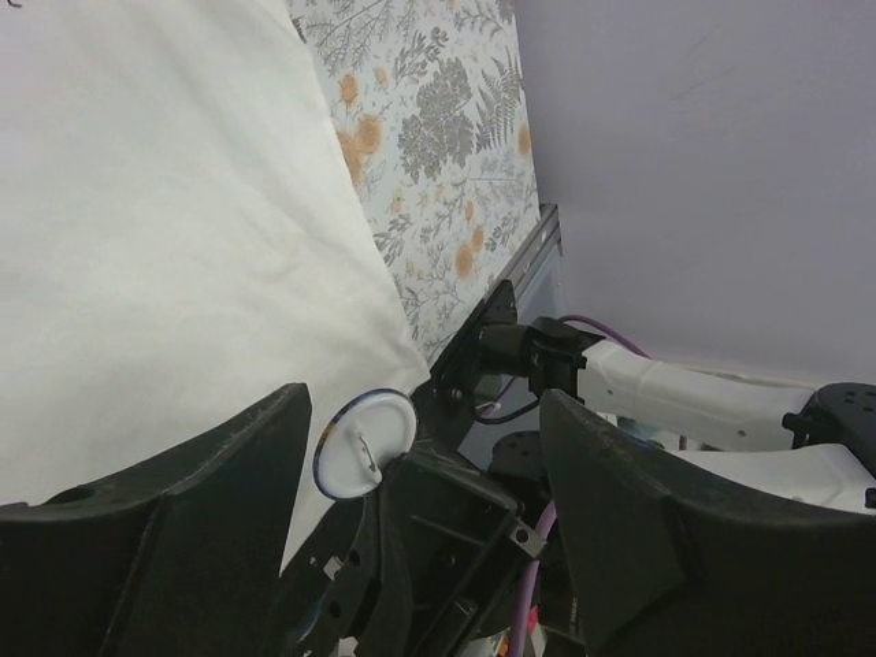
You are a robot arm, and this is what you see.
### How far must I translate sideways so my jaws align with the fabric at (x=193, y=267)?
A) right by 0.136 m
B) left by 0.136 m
B) left by 0.136 m

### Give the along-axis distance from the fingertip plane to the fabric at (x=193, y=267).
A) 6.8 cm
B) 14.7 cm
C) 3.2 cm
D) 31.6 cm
B) 14.7 cm

